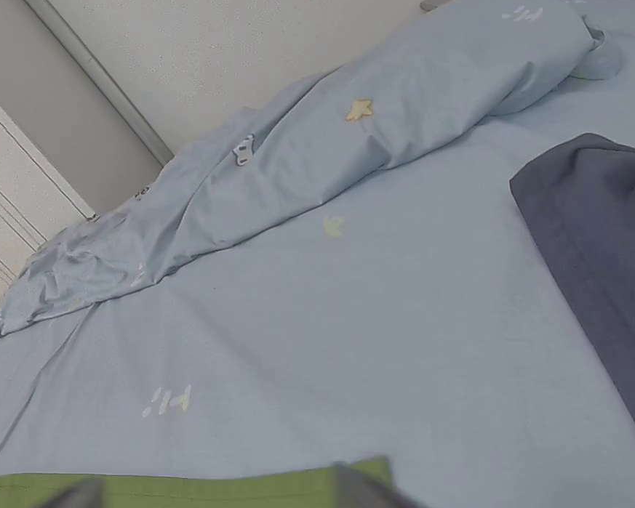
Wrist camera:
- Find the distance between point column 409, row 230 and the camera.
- ~0.317m
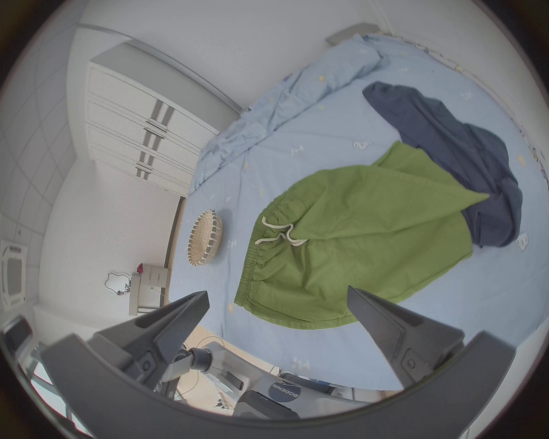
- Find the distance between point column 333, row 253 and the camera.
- ~0.309m
